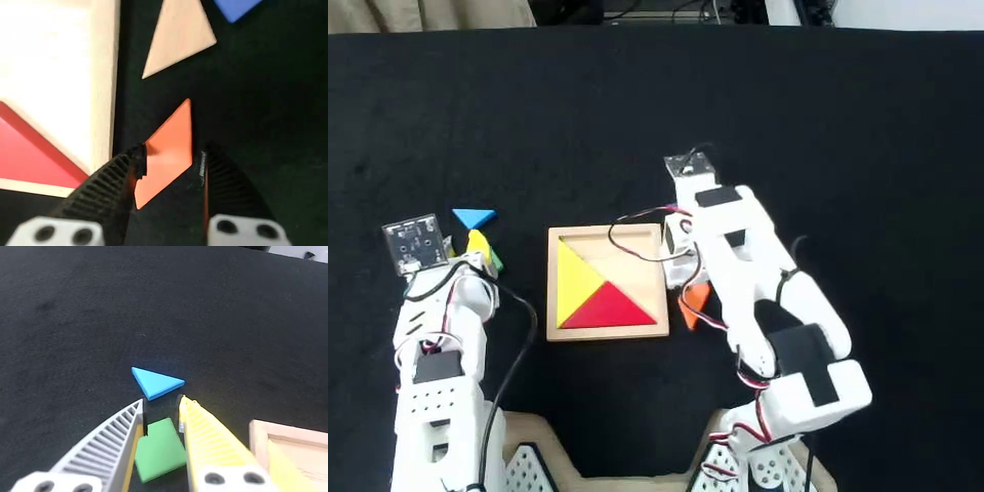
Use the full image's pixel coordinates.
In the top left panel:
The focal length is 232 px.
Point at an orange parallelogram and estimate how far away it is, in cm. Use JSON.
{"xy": [166, 154], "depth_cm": 12.6}
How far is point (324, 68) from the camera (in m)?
0.106
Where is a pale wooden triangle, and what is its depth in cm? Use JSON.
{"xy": [179, 36], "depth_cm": 9.7}
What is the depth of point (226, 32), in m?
0.101
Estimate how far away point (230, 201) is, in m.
0.086
